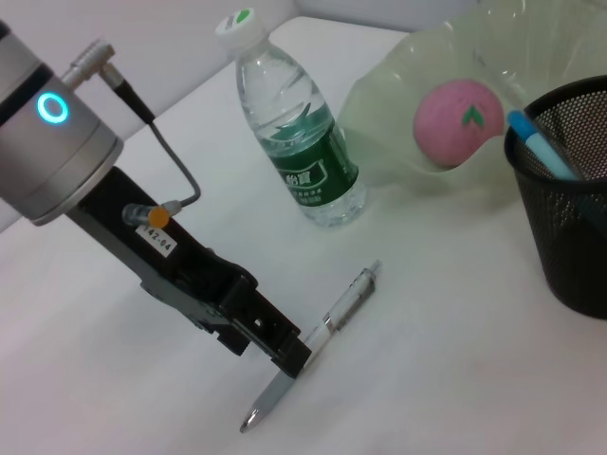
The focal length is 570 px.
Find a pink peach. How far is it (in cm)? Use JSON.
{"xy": [457, 119], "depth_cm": 42.2}
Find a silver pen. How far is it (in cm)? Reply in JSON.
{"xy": [337, 313], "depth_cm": 39.2}
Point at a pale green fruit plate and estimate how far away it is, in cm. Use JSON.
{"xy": [398, 105], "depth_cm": 51.2}
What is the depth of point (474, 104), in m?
0.422
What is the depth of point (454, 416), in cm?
31.5
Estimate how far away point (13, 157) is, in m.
0.246
